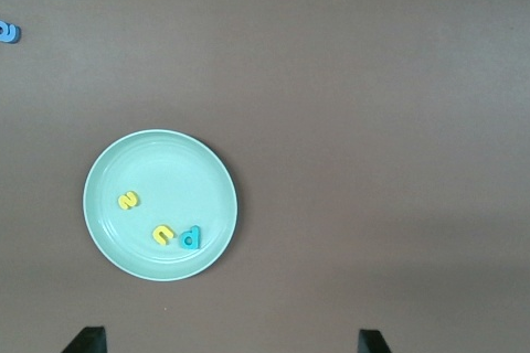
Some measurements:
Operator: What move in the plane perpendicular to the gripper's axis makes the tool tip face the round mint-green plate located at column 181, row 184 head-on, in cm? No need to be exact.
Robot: left: 9 / up: 1
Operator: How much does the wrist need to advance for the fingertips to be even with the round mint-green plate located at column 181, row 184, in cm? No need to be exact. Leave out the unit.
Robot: 41
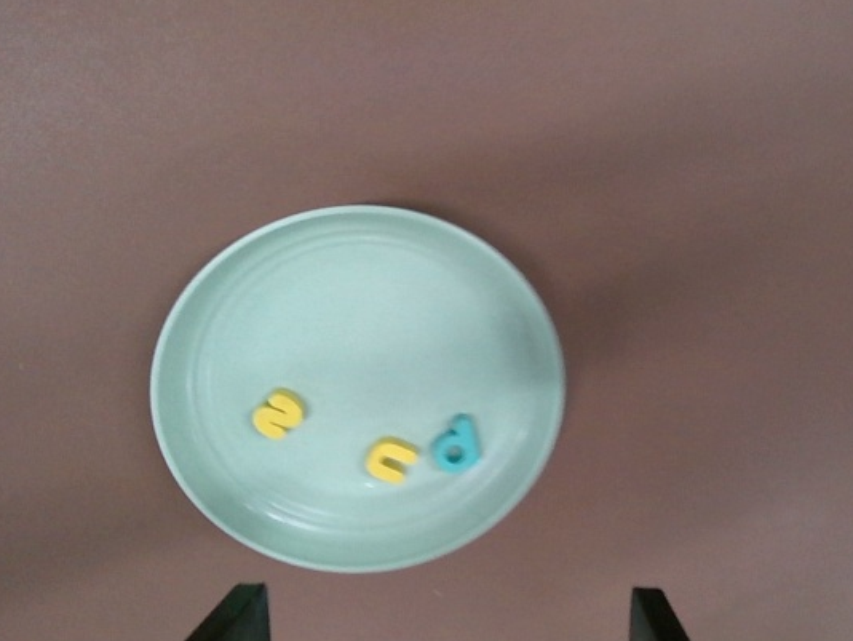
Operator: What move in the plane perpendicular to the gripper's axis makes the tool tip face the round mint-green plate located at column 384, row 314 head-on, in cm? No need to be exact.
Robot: left: 4 / up: 7
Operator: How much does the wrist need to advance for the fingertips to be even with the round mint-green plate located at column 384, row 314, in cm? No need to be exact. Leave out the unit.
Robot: 16
